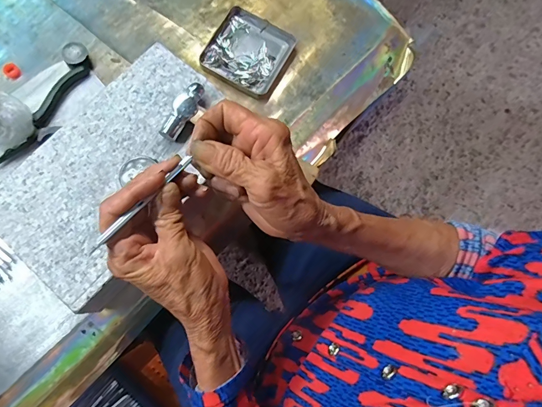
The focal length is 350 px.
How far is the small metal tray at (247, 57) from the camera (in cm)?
45.1
